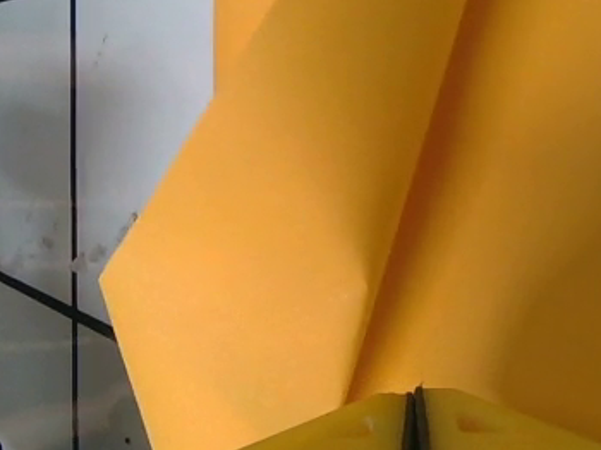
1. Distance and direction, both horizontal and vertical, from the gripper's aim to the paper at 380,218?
0.2in left, then 0.9in up.
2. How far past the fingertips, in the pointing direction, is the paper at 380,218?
0.6in.
